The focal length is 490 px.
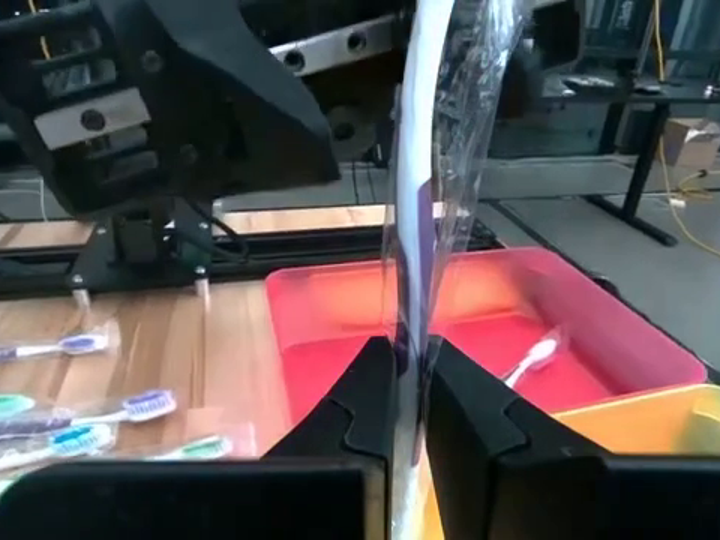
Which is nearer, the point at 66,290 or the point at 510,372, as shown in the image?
the point at 510,372

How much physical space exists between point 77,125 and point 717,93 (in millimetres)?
3031

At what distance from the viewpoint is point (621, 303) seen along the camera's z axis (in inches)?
13.72

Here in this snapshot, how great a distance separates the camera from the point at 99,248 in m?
0.489

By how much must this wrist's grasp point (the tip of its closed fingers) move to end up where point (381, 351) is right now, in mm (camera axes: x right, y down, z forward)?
(-8, -2, -14)

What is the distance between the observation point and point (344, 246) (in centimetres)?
53.6

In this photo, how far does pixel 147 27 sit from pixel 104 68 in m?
0.017

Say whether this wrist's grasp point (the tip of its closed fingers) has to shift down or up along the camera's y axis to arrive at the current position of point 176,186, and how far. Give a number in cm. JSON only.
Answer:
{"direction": "up", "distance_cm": 4.2}

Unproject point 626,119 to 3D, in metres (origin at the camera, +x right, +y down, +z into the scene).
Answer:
(2.262, -1.279, 4.071)

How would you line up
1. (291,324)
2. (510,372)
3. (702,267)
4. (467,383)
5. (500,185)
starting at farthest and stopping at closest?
(500,185) → (702,267) → (291,324) → (510,372) → (467,383)

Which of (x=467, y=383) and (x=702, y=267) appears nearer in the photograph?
(x=467, y=383)

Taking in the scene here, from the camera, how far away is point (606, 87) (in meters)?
2.323

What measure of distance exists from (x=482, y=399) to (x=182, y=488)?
50mm

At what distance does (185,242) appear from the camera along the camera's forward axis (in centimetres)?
49.0

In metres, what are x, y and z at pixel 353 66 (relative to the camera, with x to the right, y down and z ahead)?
(-0.002, -0.065, 0.154)

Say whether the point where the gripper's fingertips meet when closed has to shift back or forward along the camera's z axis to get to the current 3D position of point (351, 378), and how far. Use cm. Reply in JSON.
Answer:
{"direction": "back", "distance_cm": 2.7}

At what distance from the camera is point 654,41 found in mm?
3342

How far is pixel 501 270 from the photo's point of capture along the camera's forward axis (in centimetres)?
44.1

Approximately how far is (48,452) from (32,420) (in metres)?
0.035

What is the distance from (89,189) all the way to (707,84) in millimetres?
3166

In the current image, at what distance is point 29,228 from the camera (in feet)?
1.870

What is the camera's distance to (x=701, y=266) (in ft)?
8.129

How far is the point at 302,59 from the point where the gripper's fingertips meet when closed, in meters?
0.094

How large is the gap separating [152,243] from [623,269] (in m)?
2.476

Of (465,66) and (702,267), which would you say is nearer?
(465,66)

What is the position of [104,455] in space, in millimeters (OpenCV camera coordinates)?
(-156, 113, 296)

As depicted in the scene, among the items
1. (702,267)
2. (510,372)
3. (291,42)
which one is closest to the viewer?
(291,42)
